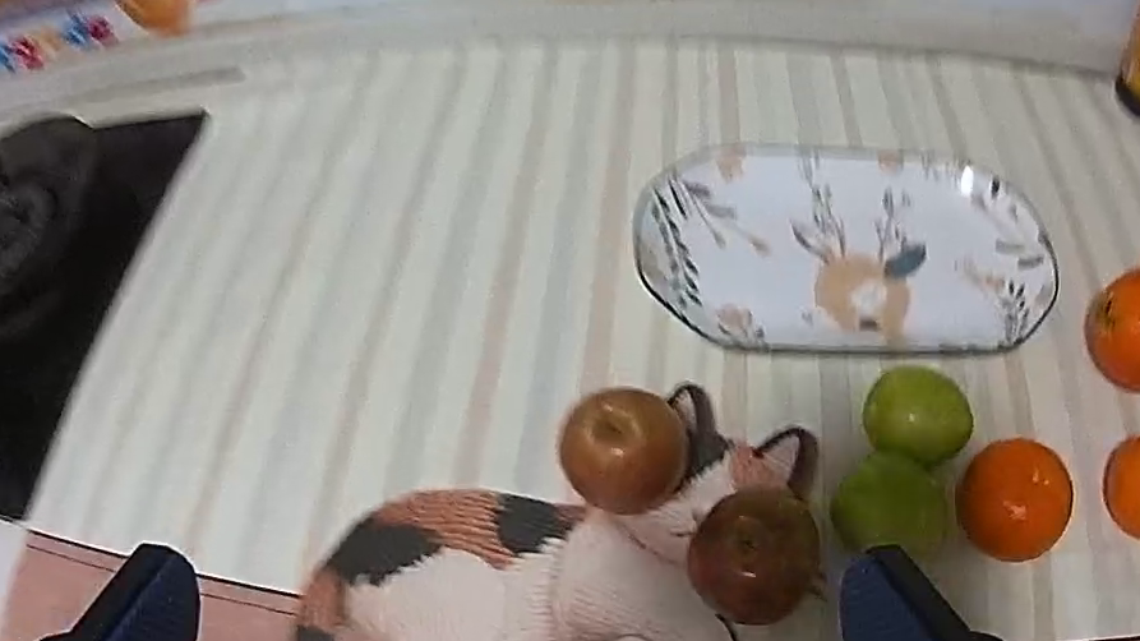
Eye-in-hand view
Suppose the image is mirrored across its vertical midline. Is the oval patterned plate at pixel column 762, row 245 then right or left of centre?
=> left
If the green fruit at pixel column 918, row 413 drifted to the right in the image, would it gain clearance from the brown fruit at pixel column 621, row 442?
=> yes
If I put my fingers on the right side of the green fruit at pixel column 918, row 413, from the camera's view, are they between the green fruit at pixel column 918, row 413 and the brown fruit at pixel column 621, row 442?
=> no
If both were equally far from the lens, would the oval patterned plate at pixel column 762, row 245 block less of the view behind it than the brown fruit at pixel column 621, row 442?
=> no
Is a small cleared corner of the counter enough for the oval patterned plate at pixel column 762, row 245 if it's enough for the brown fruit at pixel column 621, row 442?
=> no
